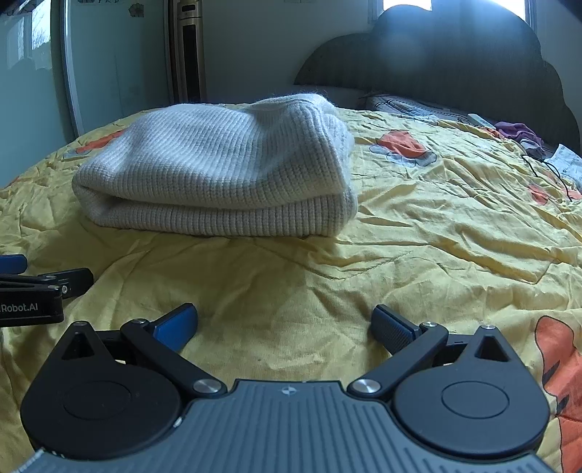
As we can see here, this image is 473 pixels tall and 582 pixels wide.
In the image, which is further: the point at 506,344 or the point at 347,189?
the point at 347,189

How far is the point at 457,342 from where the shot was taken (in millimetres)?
79

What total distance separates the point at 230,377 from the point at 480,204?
0.960 ft

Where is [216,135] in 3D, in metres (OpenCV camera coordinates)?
(-0.064, -0.098, 0.225)

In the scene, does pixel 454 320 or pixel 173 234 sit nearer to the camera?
pixel 454 320

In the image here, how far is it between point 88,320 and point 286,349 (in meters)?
0.122

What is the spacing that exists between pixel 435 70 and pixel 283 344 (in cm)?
158.4

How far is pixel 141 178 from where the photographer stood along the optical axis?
0.179 meters

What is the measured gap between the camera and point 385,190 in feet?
0.839

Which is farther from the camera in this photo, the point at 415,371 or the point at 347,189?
the point at 347,189

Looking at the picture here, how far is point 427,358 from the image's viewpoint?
72mm

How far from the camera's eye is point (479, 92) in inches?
42.11

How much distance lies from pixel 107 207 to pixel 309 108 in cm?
19.5

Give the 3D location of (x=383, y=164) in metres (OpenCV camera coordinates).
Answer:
(0.125, -0.103, 0.325)

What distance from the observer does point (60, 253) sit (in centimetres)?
18.0

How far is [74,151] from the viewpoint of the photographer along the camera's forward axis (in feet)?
1.353

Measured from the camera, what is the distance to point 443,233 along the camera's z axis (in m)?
0.208

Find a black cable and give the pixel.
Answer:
[559,176]
